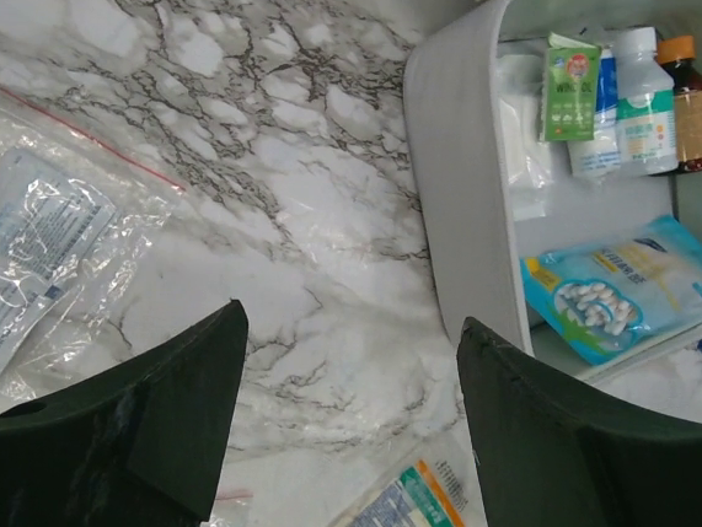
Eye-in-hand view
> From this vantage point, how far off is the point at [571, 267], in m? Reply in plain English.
The point at [571, 267] appears at a camera distance of 0.335 metres.
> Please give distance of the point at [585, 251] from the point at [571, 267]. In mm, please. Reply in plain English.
The Euclidean distance from the point at [585, 251] to the point at [571, 267] measures 28 millimetres.
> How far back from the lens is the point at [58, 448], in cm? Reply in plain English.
The distance between the lens and the point at [58, 448] is 6.4 centimetres.
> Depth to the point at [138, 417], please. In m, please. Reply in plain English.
The distance between the lens and the point at [138, 417] is 0.085 metres.
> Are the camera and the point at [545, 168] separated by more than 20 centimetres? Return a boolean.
true
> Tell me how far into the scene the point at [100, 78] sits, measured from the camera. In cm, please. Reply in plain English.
The point at [100, 78] lies at roughly 23.8 centimetres from the camera.
